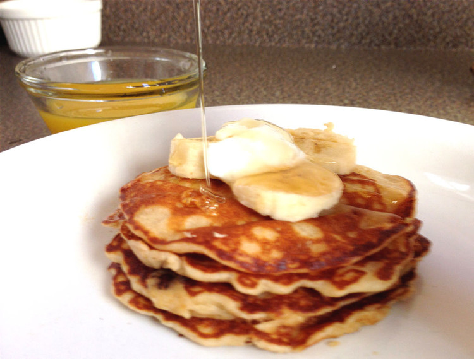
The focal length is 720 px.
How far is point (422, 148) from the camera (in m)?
0.32
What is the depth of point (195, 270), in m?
0.23
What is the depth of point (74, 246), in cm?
26.4
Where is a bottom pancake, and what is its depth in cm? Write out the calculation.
Pixel: (258, 336)
Endpoints: (114, 293), (410, 293)
Apparent size = 410 − 114 = 296 px
True size ≈ 9.4 cm
Distance from the camera = focal length × true size / apparent size = 720 × 9.4 / 296 = 22.9 cm
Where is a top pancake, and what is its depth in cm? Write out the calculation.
Pixel: (254, 232)
Endpoints: (122, 212), (418, 224)
Apparent size = √((418 − 122)² + (224 − 212)²) = 296 px
True size ≈ 9.7 cm
Distance from the camera = focal length × true size / apparent size = 720 × 9.7 / 296 = 23.6 cm
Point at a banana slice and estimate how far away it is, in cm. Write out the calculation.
Pixel: (290, 192)
Endpoints: (234, 194), (342, 189)
Apparent size = √((342 − 234)² + (194 − 189)²) = 108 px
True size ≈ 3.6 cm
Distance from the camera = focal length × true size / apparent size = 720 × 3.6 / 108 = 24.0 cm
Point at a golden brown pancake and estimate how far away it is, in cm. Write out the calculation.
Pixel: (263, 259)
Endpoints: (111, 259), (425, 254)
Apparent size = √((425 − 111)² + (259 − 254)²) = 314 px
True size ≈ 10.2 cm
Distance from the camera = focal length × true size / apparent size = 720 × 10.2 / 314 = 23.4 cm
